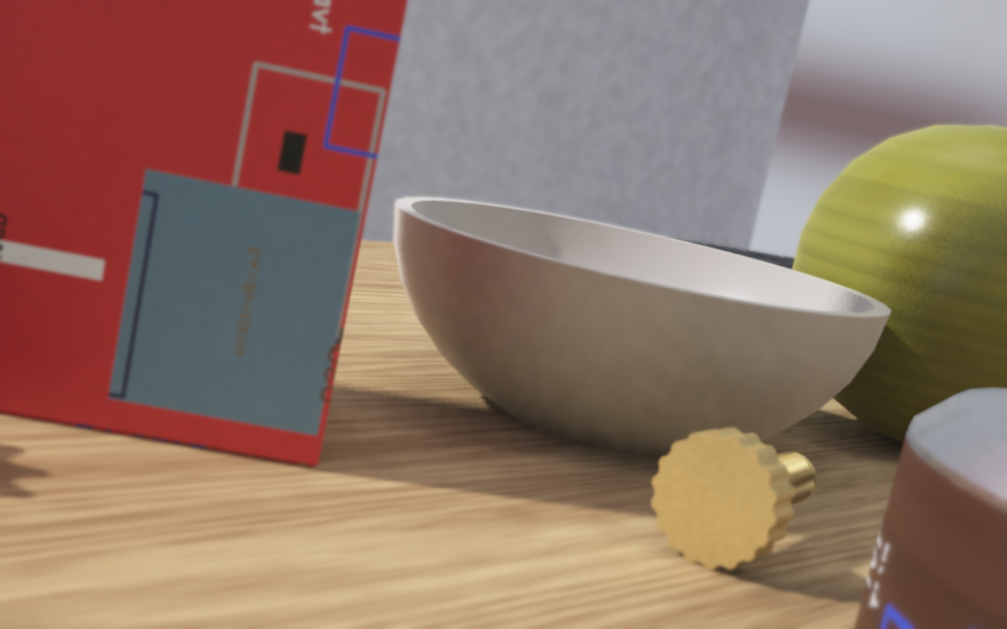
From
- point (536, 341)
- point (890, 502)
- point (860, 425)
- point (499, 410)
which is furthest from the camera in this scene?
point (860, 425)

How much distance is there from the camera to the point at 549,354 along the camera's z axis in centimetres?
21.9

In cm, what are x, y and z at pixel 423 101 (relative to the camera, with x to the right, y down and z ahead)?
(-24.7, -66.1, 413.5)

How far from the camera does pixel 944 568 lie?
0.13 metres

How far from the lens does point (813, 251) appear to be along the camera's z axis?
0.953ft

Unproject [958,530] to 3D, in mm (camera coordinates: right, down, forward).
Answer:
(45, 21, 131)

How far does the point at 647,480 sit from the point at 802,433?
0.08 m

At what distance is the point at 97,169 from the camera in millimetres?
182

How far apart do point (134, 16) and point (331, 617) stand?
0.283 ft

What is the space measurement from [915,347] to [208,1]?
0.522 feet

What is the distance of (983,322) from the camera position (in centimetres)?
26.2

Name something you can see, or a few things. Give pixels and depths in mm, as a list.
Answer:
- bowl (625,329): 212 mm

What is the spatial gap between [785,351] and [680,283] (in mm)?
81

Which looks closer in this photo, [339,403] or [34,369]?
[34,369]

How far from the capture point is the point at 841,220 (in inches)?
11.16

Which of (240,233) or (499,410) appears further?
(499,410)

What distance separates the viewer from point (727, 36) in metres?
5.04

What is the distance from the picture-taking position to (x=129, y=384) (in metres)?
0.19
